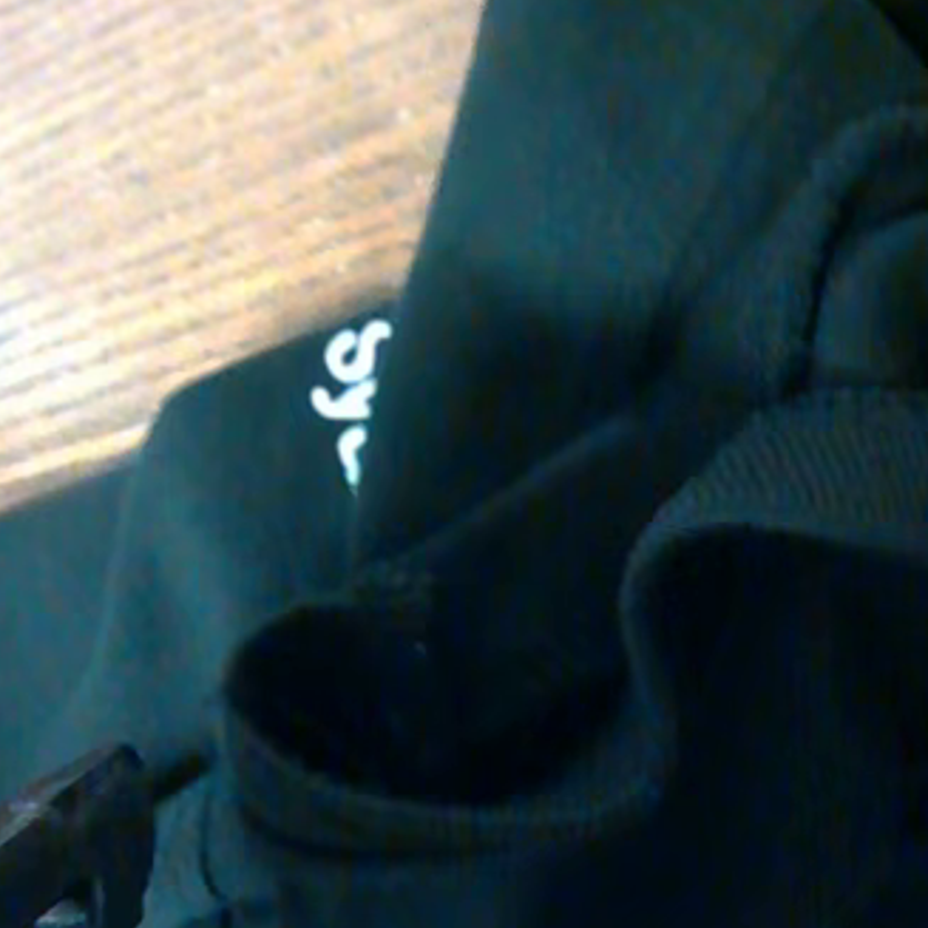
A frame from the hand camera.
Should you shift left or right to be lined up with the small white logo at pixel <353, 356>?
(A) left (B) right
(A) left
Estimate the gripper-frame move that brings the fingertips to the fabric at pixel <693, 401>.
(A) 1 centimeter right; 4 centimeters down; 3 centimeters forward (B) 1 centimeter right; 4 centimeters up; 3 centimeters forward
(B) 1 centimeter right; 4 centimeters up; 3 centimeters forward
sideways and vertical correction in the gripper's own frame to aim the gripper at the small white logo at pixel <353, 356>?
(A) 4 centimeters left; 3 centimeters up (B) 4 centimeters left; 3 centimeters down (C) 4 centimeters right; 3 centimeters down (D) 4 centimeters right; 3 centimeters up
(A) 4 centimeters left; 3 centimeters up
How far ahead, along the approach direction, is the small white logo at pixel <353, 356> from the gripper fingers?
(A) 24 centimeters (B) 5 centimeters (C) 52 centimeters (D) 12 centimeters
(B) 5 centimeters
